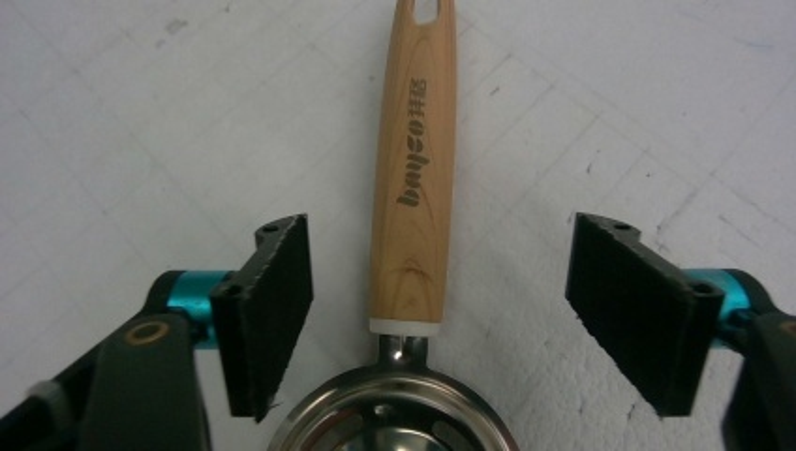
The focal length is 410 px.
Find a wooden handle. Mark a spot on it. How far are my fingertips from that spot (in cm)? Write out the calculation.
Where the fingertips would meet: at (429, 248), depth ≈ 11.2 cm
Wooden handle: at (419, 100), depth ≈ 12.0 cm
Ahead = object depth − fingertip depth = 12.0 − 11.2 = 0.8 cm
Right of the fingertips ≈ -0.2 cm
Down from the fingertips ≈ -4.3 cm
Total distance = √(ahead² + right² + down²) = √(0.8² + (-0.2)² + (-4.3)²) = 4.4 cm
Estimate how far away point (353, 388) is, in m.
0.106
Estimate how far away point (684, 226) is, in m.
0.130
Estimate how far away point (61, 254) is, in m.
0.133
